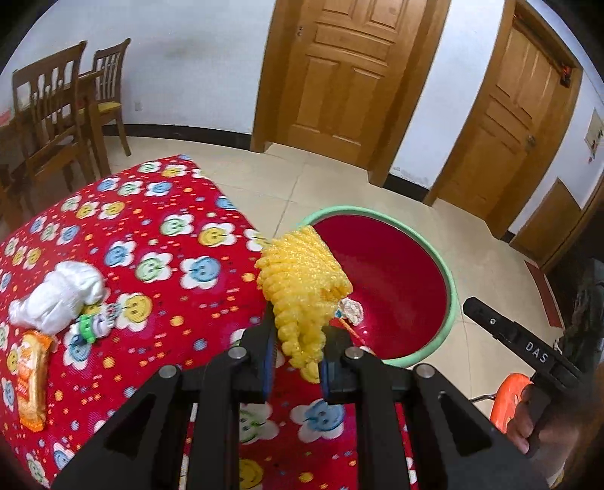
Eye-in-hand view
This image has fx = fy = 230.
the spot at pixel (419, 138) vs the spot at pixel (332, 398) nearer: The spot at pixel (332, 398).
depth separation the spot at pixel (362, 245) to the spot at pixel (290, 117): 112.5cm.
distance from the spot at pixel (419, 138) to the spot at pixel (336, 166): 63.7cm.
